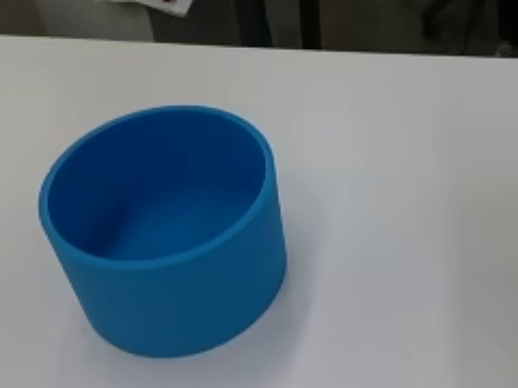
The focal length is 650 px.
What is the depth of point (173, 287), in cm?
42.7
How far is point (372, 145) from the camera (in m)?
0.639
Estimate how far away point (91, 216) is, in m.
0.526
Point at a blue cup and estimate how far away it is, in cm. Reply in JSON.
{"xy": [158, 205], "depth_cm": 57.0}
